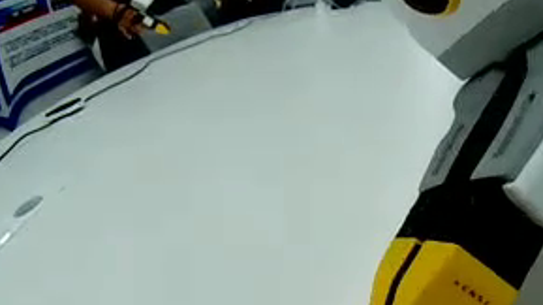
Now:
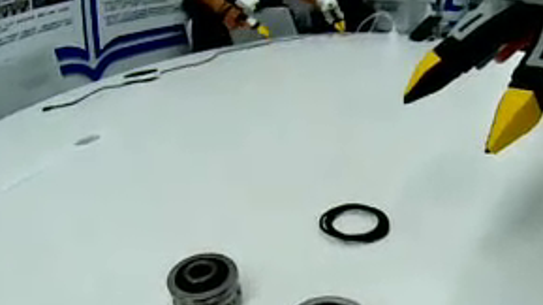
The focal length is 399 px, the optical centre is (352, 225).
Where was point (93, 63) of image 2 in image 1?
[5, 111]
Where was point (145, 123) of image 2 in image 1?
[92, 166]
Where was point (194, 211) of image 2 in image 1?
[236, 288]
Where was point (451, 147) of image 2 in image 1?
hidden
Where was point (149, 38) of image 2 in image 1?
[58, 70]
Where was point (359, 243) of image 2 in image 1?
hidden
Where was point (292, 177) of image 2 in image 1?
[341, 199]
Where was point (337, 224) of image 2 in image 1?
hidden
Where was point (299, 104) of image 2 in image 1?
[275, 98]
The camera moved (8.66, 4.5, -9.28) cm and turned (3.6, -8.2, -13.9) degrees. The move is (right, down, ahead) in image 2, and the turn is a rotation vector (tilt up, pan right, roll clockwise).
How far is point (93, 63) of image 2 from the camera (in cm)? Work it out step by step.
In image 1: (5, 111)
Lens distortion: too large to triangulate
Depth by eye ≈ 183.7 cm
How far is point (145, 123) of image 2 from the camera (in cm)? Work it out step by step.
In image 1: (92, 166)
Lens distortion: too large to triangulate
Depth by eye ≈ 51.6 cm
